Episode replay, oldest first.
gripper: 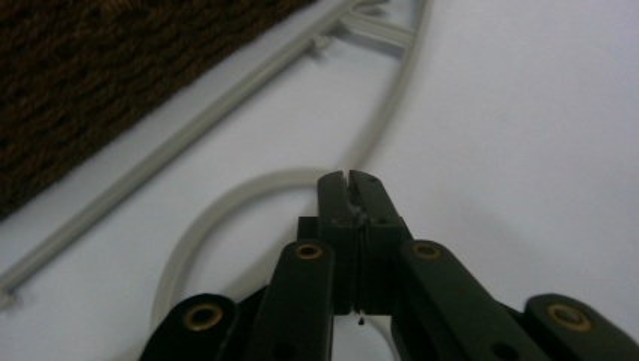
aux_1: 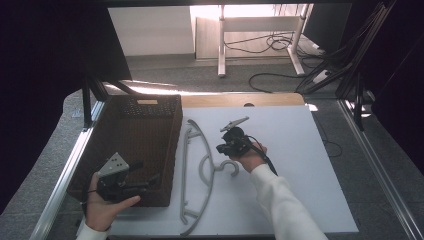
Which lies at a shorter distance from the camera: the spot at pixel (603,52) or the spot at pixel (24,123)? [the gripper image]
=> The spot at pixel (24,123), it seems.
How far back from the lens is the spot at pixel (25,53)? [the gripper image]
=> Depth: 14.3 cm.
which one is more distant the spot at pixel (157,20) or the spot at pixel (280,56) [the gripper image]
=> Farther: the spot at pixel (280,56)
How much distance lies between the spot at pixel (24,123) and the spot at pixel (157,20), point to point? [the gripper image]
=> About 8.4 cm apart.
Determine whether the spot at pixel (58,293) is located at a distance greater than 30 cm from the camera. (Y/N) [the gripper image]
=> N
